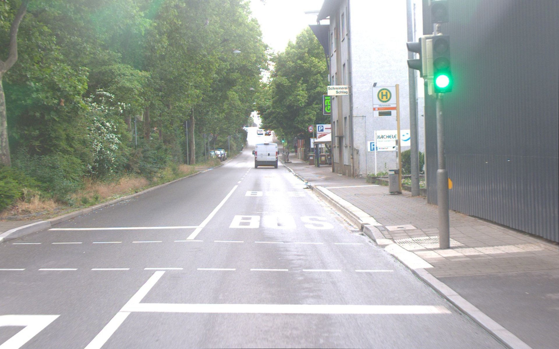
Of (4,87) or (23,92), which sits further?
(23,92)

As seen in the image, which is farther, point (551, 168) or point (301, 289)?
point (551, 168)

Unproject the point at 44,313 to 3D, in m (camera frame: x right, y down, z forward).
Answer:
(-2.26, 1.37, 9.64)

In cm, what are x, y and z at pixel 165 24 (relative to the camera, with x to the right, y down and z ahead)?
(-440, -571, 3910)

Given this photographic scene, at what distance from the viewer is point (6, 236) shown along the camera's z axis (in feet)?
58.0

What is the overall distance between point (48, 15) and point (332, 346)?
24841 millimetres

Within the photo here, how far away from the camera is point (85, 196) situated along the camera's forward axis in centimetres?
2700

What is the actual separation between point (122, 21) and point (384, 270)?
21.0 metres

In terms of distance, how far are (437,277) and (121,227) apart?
32.5ft

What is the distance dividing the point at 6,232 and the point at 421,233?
7505mm

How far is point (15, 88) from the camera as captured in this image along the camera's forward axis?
2675cm

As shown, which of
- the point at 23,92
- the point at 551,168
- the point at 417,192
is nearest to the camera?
the point at 551,168

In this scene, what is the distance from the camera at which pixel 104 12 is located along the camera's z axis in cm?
3087

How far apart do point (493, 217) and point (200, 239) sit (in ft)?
18.9

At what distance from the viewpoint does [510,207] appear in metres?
17.8

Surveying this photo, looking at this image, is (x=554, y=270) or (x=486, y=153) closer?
(x=554, y=270)

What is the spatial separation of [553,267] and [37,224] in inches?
435

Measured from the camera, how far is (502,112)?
1811 centimetres

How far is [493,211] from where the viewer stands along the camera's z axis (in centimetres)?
1902

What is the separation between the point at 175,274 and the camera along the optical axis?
12.8m

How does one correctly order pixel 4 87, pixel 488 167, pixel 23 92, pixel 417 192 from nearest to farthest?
pixel 488 167 < pixel 4 87 < pixel 23 92 < pixel 417 192

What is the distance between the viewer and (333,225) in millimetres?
21550

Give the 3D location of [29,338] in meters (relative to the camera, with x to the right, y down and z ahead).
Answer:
(-2.09, 1.40, 8.42)
